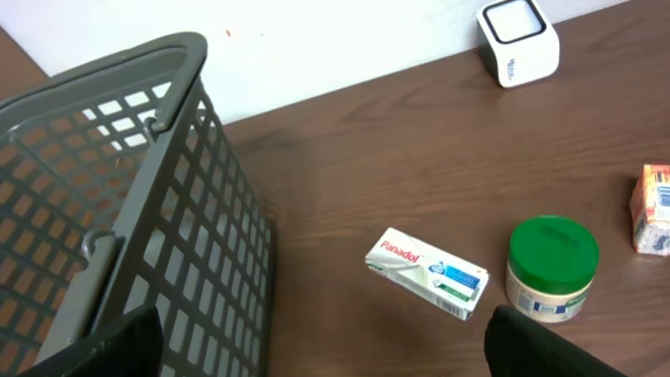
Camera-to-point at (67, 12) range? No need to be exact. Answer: about 59cm
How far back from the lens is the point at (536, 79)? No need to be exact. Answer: about 58cm
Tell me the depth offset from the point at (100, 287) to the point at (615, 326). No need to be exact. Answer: about 17cm
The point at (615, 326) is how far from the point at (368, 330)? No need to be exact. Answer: about 22cm
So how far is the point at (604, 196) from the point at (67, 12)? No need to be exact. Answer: about 81cm
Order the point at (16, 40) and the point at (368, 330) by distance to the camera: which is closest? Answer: the point at (368, 330)
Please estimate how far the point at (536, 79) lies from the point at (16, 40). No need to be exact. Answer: about 85cm
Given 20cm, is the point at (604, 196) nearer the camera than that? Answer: nope
